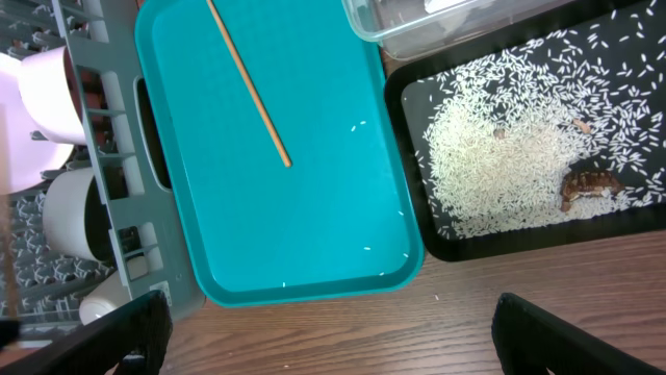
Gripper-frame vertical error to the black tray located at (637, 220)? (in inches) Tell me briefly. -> You'd move 3 inches down.
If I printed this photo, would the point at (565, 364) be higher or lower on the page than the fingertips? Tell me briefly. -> In the photo, the point at (565, 364) appears lower than the fingertips.
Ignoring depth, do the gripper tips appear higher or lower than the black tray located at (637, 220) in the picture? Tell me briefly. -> The gripper tips are lower in the picture.
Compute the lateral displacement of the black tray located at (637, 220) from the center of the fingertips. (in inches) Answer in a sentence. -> Compared with the fingertips, the black tray located at (637, 220) sits off to the side by 10 inches to the right.
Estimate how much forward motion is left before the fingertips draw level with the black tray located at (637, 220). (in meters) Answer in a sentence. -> The black tray located at (637, 220) lies ahead of the gripper tips, along the gripper axis, by 0.17 meters.
